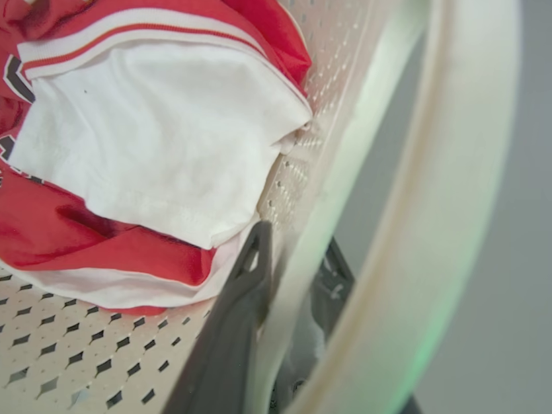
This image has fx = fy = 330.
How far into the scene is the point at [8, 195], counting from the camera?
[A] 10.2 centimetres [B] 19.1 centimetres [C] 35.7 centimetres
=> [B] 19.1 centimetres
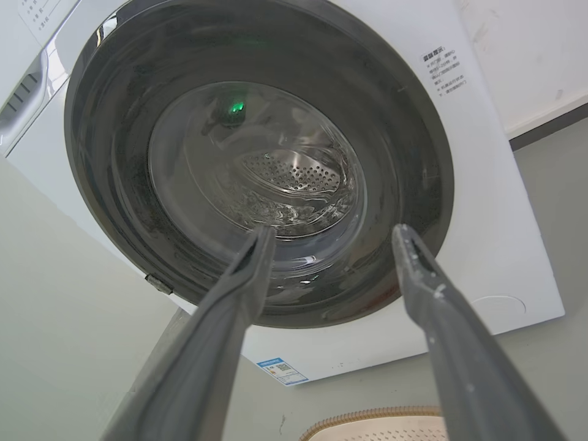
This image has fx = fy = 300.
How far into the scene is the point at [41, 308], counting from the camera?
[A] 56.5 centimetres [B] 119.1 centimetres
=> [B] 119.1 centimetres
